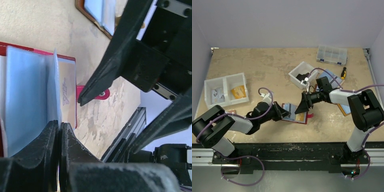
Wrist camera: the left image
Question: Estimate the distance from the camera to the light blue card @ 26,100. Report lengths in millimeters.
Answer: I'd say 130mm.

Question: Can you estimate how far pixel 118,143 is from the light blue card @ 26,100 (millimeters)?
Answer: The distance is about 372mm.

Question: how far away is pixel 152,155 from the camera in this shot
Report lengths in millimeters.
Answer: About 448mm.

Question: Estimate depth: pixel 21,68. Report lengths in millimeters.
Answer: Estimated at 125mm.

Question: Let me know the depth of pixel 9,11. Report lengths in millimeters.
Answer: It's 150mm away.

